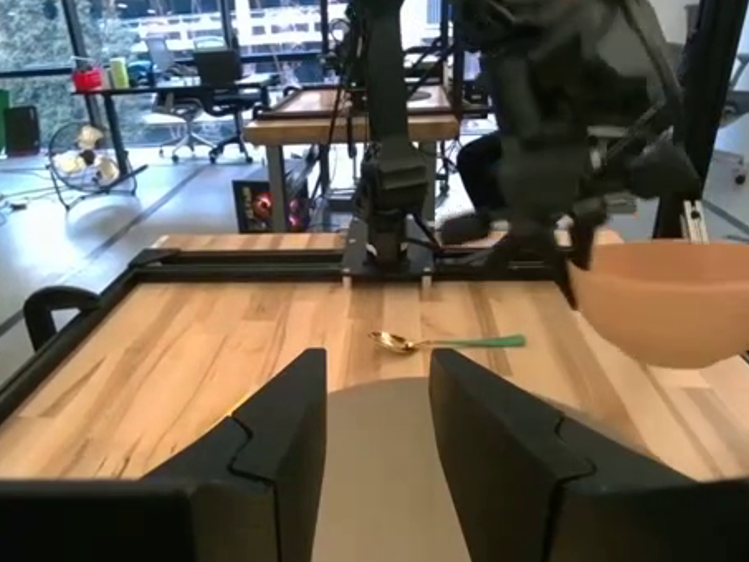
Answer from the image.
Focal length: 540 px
Q1. Would the hand remain short of the bowl at (683,298) following a 0.41 meters forward move along its axis? Answer yes or no.
A1. No.

Q2. Which way must you shift to be aligned with the bowl at (683,298): left or right? Use a full sentence.
A2. The side of the gripper that the bowl at (683,298) is on is the right.

